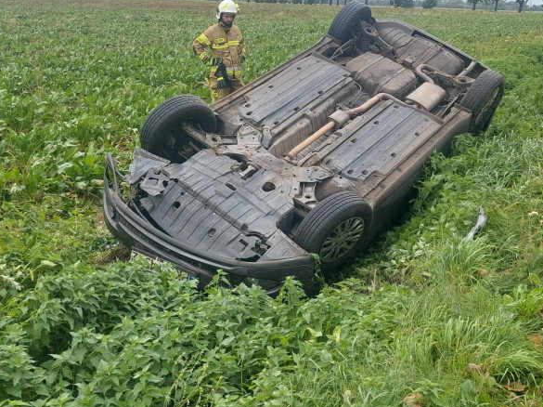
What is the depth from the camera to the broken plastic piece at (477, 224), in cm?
458.2
